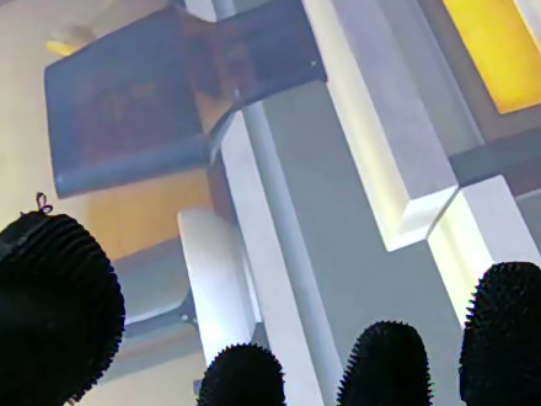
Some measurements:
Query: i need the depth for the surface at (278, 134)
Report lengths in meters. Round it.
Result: 0.57 meters, roughly.
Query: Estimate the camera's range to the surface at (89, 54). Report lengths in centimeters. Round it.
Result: Somewhere near 69 centimeters.
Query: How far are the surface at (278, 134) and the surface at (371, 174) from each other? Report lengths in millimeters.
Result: My estimate is 90 millimeters.
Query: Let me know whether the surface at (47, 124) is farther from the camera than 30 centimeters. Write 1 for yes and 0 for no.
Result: 1
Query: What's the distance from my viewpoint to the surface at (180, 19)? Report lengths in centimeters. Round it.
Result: Approximately 68 centimeters.
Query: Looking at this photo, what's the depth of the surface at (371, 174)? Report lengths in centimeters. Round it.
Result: Approximately 52 centimeters.
